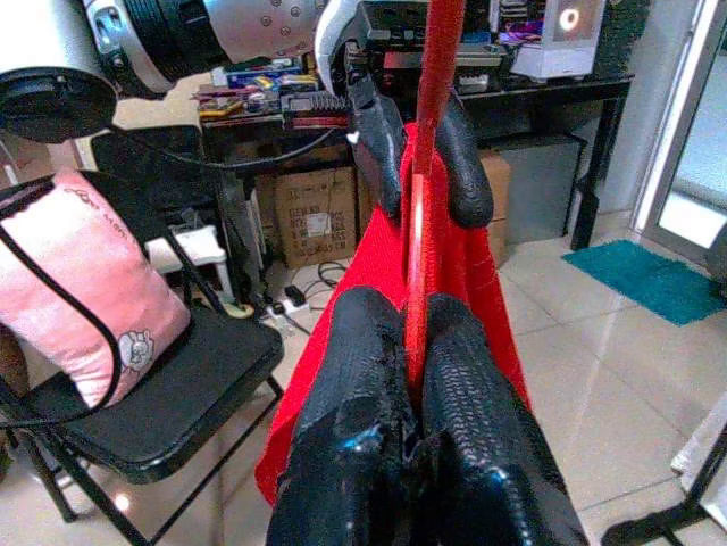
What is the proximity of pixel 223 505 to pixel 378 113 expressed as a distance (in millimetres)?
1080

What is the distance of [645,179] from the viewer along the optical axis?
5.872ft

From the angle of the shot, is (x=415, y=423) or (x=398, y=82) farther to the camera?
(x=398, y=82)

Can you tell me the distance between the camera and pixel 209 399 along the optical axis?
0.832 m

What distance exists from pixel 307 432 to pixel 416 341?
2.1cm

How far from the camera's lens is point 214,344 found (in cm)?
94.2

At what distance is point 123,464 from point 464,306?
32.44 inches

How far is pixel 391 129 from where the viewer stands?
169 millimetres

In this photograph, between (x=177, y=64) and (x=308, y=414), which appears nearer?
(x=308, y=414)

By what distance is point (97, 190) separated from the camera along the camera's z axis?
0.902 metres

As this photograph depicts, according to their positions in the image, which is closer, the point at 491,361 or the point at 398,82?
the point at 491,361

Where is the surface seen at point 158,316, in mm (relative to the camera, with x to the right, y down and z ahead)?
(-388, 95, 880)

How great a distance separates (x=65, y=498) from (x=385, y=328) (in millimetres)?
1251

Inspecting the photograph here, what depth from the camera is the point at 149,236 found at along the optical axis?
966mm

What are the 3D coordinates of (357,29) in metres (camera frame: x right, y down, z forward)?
(-0.001, -0.107, 0.205)

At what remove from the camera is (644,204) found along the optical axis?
180.9 centimetres

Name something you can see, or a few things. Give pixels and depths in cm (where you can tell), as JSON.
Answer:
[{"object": "cluttered desk", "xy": [535, 84]}, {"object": "black folding chair", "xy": [170, 410]}, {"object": "pink cushion", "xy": [84, 284], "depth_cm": 78.3}, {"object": "teal mat", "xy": [653, 280]}]

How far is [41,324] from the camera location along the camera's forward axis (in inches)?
29.69
